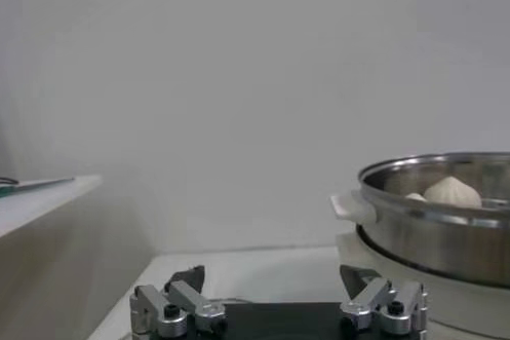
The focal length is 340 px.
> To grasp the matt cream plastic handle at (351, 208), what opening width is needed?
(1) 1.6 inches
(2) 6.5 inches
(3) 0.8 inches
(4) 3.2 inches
1
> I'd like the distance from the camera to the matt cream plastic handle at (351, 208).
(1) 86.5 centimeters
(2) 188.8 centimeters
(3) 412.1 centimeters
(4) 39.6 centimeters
4
